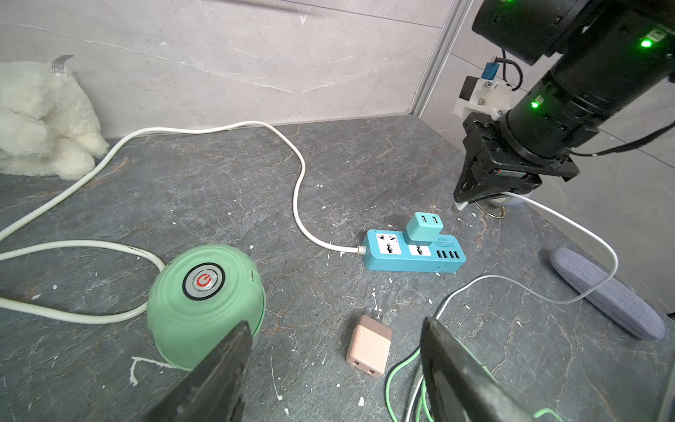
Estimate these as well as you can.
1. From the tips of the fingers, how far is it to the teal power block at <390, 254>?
0.265 metres.
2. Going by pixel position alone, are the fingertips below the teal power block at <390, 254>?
Yes.
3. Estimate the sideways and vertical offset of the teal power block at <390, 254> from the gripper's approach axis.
0.079 metres right; 0.133 metres down.
